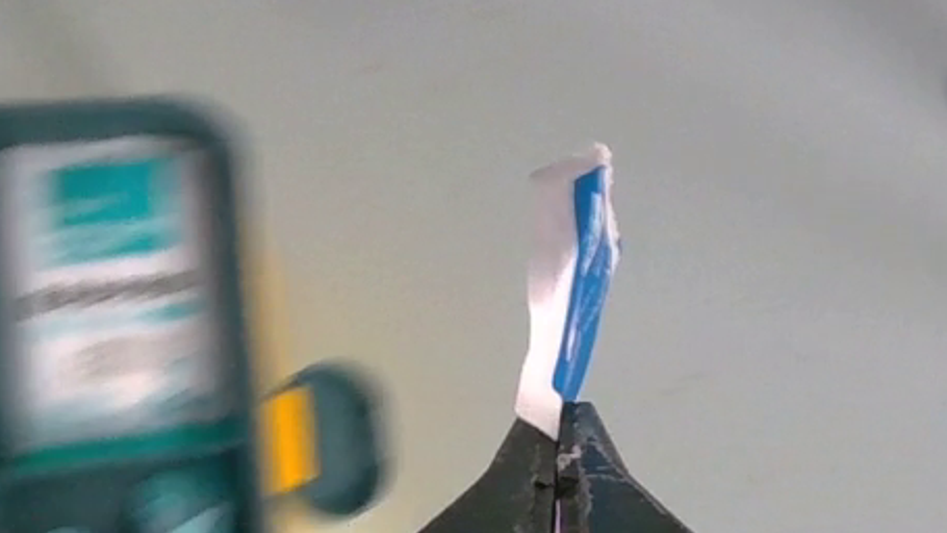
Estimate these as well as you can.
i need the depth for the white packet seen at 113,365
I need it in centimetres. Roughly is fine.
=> 26cm
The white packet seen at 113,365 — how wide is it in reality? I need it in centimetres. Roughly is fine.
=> 6cm
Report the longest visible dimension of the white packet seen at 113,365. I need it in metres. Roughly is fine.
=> 0.09m
